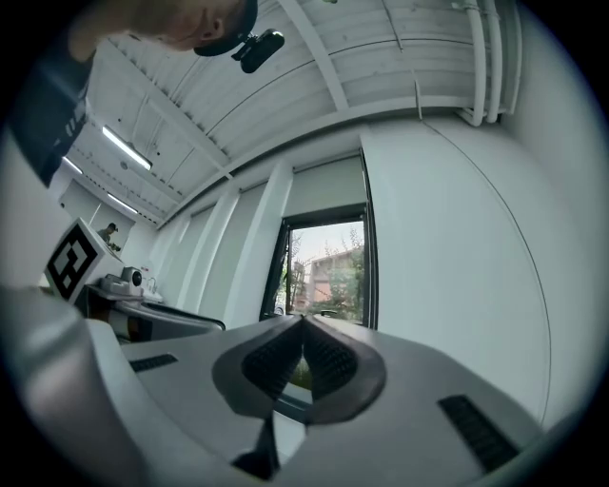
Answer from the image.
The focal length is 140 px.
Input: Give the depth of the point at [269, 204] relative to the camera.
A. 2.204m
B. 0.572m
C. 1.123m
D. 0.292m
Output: C
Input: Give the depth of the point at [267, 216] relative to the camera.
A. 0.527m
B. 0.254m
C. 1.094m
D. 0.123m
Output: C
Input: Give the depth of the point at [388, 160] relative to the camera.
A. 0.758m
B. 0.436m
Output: A
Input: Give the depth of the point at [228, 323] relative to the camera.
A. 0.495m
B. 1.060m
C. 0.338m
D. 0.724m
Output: D
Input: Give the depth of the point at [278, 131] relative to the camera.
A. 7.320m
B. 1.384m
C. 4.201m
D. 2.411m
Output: B
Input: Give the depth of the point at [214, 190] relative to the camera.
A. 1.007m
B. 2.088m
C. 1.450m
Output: B
